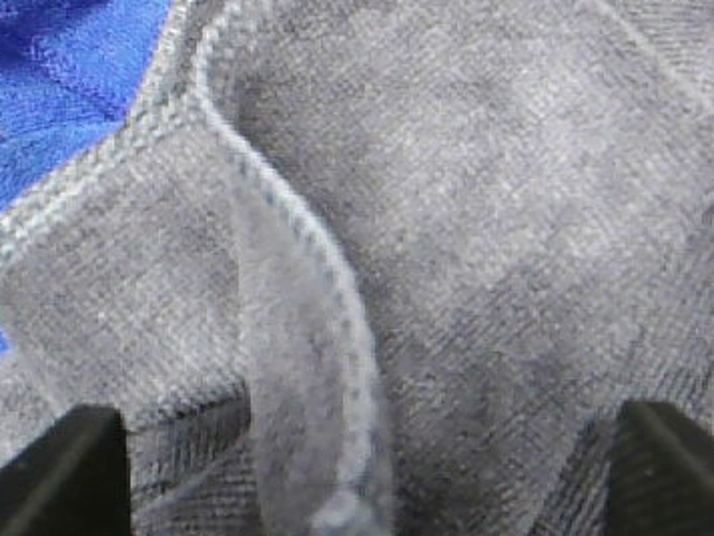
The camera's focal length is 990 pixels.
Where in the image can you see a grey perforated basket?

no grey perforated basket in this image

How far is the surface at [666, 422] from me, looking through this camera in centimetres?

roughly 11.1 cm

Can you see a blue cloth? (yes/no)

yes

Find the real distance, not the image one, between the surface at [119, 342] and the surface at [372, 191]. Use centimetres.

roughly 4.4 cm

